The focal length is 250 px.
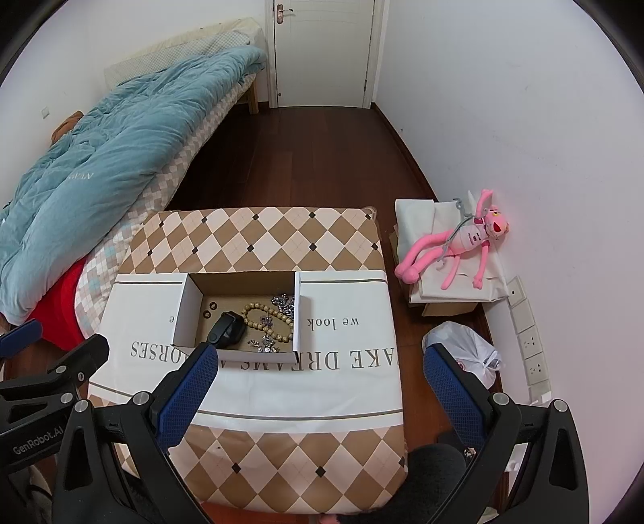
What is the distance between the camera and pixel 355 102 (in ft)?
6.22

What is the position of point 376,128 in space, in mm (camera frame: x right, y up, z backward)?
(450, 1157, -1702)

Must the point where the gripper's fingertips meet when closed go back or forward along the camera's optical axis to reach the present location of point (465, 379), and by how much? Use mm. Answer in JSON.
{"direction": "back", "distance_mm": 54}

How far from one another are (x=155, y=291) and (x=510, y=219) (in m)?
0.99

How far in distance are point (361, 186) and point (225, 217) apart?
949 millimetres

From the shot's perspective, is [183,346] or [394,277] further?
[394,277]

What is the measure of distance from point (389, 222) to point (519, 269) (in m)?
0.67

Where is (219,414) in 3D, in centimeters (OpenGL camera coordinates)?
(-14.9, -20.8, -30.4)

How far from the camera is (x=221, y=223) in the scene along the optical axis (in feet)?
1.64

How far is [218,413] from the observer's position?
1.000 ft

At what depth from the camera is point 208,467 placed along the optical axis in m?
0.26

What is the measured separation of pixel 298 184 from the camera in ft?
4.16

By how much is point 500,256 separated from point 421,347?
1.430 feet

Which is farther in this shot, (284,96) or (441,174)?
(284,96)

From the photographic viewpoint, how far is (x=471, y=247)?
2.402 feet

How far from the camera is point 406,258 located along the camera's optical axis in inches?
29.82

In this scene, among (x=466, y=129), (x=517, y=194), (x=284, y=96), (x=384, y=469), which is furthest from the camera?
(x=284, y=96)

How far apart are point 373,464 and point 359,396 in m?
0.11

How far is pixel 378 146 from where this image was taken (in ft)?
5.04

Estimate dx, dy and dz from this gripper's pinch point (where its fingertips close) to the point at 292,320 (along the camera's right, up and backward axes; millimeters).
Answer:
(-44, -36, -255)

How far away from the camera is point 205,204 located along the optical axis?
3.848 feet

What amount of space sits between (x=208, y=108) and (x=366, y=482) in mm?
1247

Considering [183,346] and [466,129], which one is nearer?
[183,346]

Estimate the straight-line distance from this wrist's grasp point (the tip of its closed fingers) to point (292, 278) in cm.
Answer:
25.0

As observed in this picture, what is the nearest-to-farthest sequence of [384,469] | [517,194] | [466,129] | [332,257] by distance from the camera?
1. [384,469]
2. [332,257]
3. [517,194]
4. [466,129]

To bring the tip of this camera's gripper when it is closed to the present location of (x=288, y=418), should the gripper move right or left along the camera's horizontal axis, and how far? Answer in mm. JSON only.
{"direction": "left", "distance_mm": 46}

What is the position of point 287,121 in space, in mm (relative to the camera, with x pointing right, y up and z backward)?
(-257, 1219, -1715)
